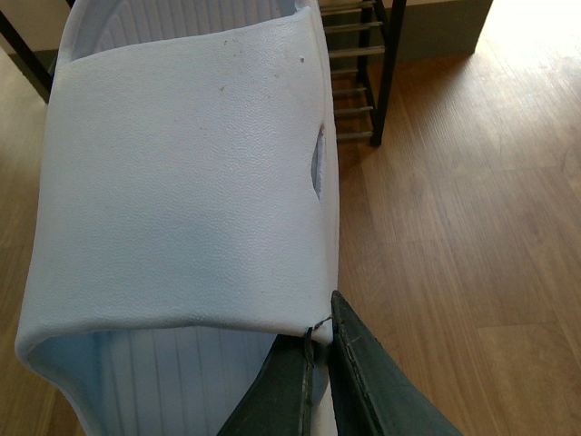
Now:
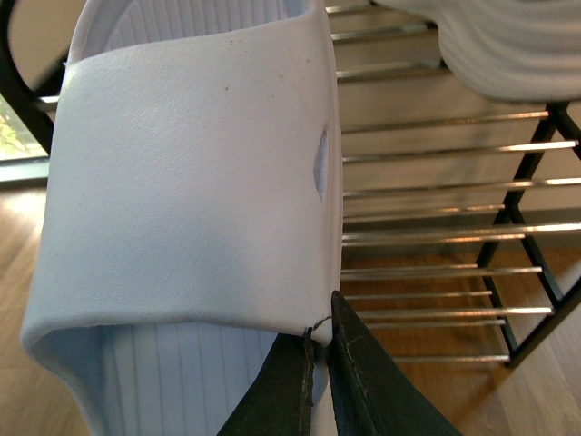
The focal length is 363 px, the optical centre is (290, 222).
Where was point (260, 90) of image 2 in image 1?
moved
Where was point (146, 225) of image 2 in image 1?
moved
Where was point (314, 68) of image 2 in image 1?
moved
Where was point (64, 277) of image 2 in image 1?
moved
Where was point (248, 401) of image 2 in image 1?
on the gripper
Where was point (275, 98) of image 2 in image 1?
moved
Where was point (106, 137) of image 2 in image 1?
moved
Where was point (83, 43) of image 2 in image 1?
moved
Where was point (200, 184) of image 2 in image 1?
moved
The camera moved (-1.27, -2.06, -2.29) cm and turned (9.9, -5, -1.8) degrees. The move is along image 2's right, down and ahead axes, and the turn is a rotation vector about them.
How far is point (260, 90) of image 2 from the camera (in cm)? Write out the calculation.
In image 1: it moved, so can't triangulate
Depth by eye ≈ 9.2 cm
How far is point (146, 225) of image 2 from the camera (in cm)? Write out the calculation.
In image 1: it moved, so can't triangulate
Depth by eye ≈ 7.8 cm
